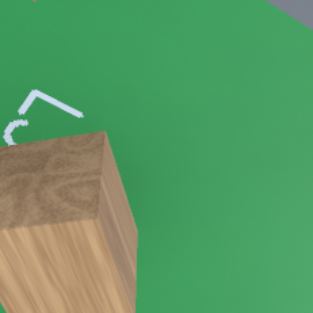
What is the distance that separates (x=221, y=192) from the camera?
21.9 cm

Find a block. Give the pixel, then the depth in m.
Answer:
(54, 232), 0.176 m

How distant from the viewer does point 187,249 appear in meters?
0.240

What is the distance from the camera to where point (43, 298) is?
198mm

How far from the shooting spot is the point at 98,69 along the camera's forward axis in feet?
0.604

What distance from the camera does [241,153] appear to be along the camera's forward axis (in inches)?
8.15
